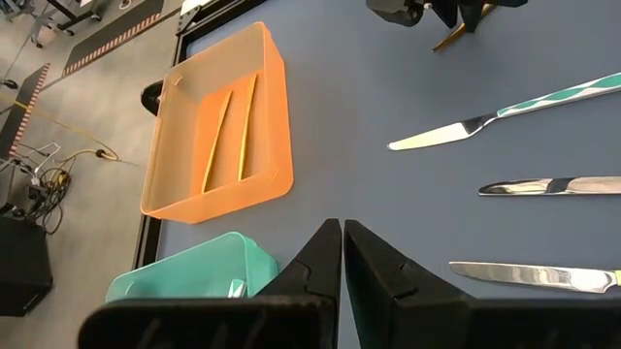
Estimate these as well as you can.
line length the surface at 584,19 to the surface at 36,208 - 306.9 cm.
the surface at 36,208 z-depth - 229.1 cm.
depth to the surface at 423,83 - 35.2 cm.
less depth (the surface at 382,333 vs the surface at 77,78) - The surface at 382,333.
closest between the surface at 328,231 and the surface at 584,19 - The surface at 328,231.
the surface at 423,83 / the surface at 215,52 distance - 29.7 cm.
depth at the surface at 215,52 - 45.8 cm.
